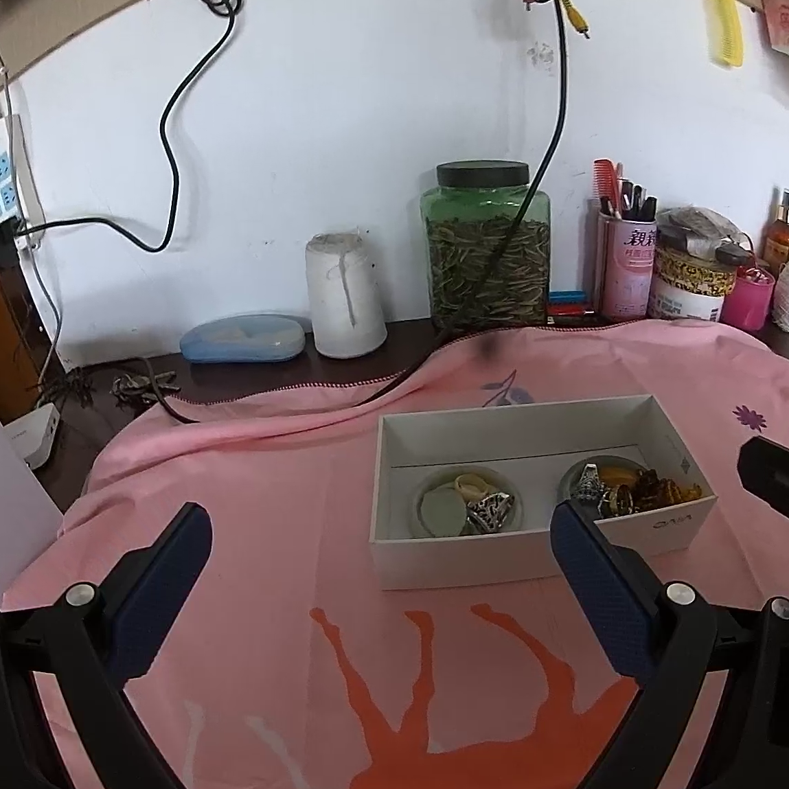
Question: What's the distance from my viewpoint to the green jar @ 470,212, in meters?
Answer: 0.334 meters

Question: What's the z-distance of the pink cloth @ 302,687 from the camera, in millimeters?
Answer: 164 millimeters

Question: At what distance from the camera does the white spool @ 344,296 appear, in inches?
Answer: 15.0 inches

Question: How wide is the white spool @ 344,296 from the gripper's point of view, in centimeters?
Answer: 6.7 centimeters

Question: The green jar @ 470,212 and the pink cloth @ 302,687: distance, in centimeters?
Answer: 35.8 centimeters

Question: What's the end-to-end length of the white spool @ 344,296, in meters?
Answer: 0.121 meters

